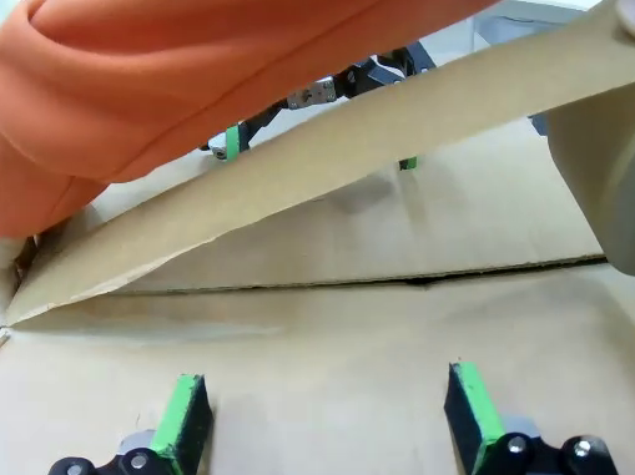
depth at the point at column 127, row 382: 15.0 centimeters
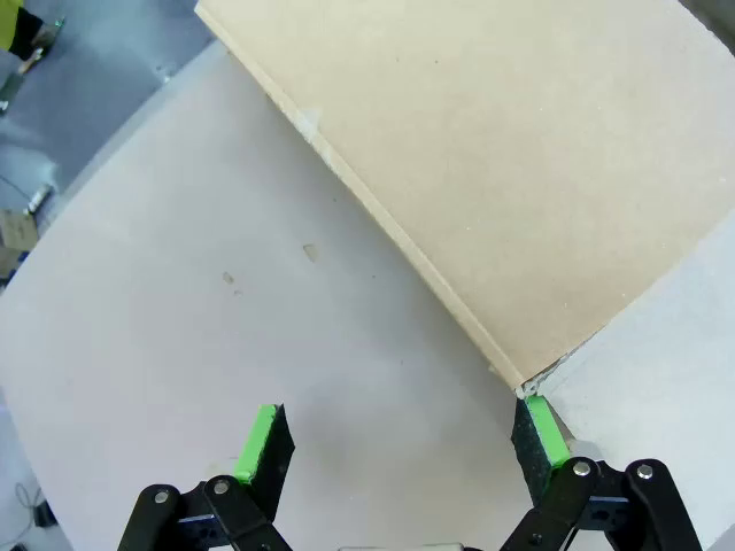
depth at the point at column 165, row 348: 26.3 centimeters
